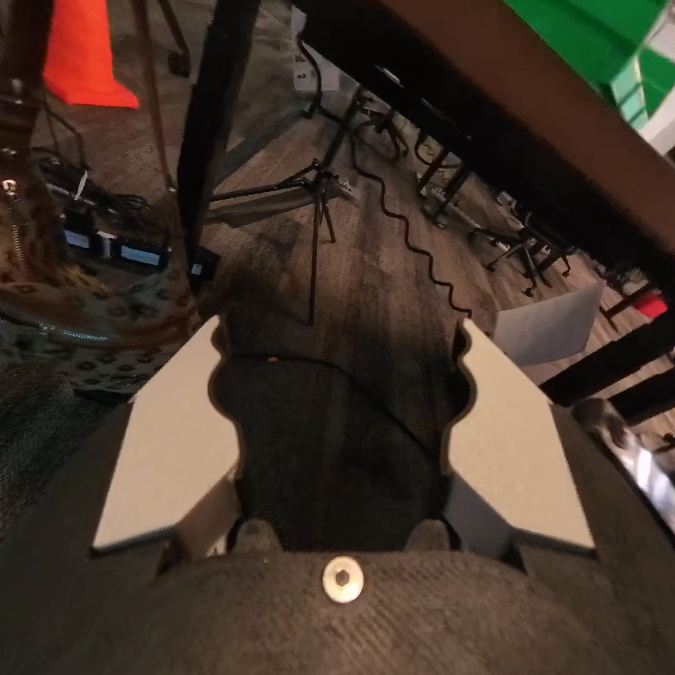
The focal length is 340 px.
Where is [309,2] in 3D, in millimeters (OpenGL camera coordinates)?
(-32, 392, -413)

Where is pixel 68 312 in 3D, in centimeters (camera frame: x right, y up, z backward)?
(-26.9, 2.3, -34.7)

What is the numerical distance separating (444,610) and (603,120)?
0.279 metres

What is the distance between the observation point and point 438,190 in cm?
284.6

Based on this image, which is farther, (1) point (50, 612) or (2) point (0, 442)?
(2) point (0, 442)

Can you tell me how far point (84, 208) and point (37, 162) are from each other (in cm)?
30.5

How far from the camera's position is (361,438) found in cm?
90.2

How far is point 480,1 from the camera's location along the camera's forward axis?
0.589 ft

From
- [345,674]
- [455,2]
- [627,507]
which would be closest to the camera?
[345,674]

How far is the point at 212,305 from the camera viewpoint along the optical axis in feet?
3.086

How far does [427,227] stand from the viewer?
7.669ft

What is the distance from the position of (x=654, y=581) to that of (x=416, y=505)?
0.905 m

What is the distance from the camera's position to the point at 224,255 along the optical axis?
1.099 meters

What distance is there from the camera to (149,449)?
75 mm

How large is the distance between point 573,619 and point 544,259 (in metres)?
3.767

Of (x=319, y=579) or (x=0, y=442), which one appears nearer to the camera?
(x=319, y=579)

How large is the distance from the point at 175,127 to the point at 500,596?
1829 mm

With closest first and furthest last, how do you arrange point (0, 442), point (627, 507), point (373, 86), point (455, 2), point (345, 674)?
point (345, 674) → point (627, 507) → point (455, 2) → point (0, 442) → point (373, 86)

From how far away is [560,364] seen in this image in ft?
6.549

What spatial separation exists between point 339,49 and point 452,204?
2448 millimetres

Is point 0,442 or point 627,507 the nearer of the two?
point 627,507

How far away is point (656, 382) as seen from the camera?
0.864m

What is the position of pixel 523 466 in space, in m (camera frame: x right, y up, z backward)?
(0.040, -0.028, -0.070)
